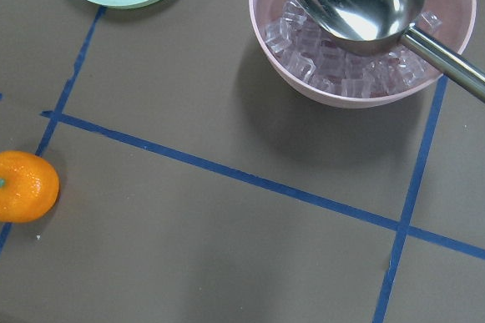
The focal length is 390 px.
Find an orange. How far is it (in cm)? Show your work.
Location: (22, 179)
Edges: (23, 152), (23, 221)
Span in the image = 221 - 152 = 69 px
Actual span: about 7.0 cm
Distance = focal length * actual span / span in the image = 390 * 7.0 / 69 = 39.6 cm
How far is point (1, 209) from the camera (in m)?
0.37
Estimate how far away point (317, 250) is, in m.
0.40
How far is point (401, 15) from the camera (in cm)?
33.5
